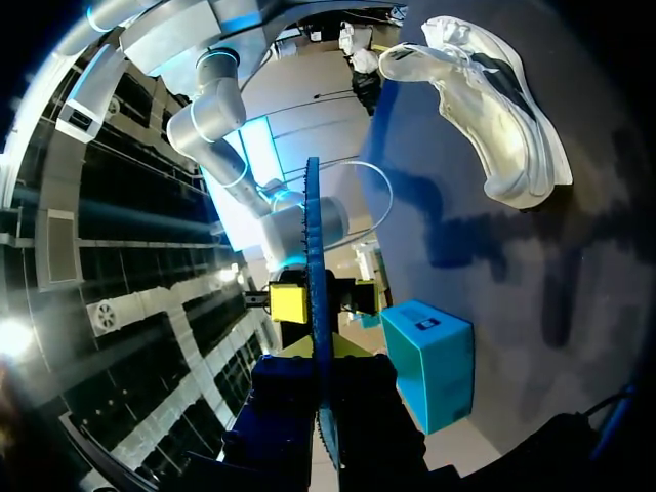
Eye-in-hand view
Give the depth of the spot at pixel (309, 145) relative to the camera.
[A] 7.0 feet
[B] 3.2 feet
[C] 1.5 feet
A
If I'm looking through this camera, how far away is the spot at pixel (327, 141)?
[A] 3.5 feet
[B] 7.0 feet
B
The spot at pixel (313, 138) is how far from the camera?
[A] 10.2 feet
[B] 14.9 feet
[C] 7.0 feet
C
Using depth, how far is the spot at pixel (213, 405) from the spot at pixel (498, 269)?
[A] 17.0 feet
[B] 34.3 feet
A
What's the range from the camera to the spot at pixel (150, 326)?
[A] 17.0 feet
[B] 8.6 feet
B
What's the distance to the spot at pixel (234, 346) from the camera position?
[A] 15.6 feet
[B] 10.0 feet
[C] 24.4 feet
A
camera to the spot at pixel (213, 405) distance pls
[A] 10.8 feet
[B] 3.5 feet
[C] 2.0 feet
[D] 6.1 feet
A
